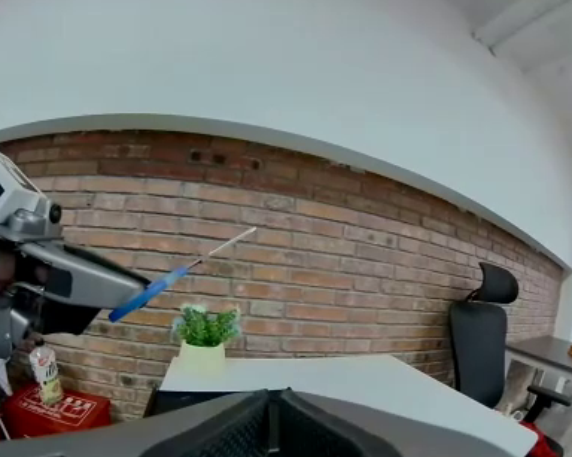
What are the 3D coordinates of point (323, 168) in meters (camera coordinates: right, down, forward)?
(0.139, -0.222, 0.838)

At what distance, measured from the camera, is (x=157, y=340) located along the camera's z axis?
0.61m

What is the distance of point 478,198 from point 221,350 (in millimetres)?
1211

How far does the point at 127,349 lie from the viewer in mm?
573

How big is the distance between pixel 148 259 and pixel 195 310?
265 mm

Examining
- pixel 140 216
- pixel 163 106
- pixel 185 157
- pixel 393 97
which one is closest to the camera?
pixel 163 106

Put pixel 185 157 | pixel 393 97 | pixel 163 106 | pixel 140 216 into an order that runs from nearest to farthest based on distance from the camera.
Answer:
pixel 163 106
pixel 140 216
pixel 185 157
pixel 393 97

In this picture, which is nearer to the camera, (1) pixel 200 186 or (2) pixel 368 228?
(1) pixel 200 186

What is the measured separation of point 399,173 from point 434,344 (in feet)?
2.67

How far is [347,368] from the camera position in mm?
654

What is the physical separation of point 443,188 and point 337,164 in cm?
44.1

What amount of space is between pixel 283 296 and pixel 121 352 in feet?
1.96

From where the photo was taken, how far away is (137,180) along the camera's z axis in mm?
669

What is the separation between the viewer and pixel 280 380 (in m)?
0.53

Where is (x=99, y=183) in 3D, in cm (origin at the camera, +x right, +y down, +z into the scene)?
(-61.9, -18.0, 63.3)

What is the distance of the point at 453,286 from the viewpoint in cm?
95.6

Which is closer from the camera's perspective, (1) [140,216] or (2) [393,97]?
(1) [140,216]

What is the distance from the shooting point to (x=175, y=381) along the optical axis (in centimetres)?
43.0

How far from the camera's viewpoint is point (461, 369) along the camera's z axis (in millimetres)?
706

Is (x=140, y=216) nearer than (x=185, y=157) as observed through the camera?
Yes

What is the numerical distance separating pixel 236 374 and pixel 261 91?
84.1cm

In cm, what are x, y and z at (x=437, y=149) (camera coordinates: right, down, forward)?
(60.2, -34.0, 82.5)

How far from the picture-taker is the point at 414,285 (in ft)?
2.91
